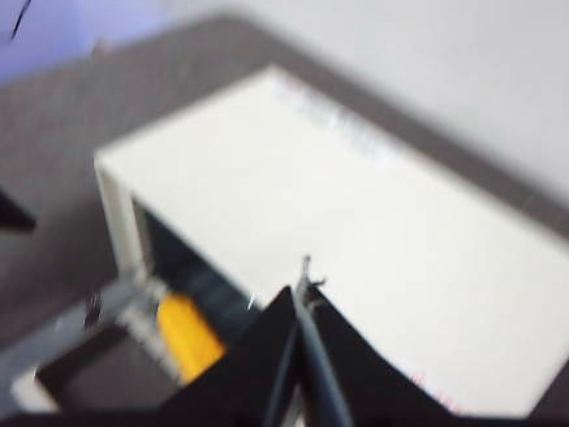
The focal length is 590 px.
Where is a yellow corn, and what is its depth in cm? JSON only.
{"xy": [188, 336], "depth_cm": 47.4}
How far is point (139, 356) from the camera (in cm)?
56.5
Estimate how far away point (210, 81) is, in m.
0.91
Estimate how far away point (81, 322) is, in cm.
58.7
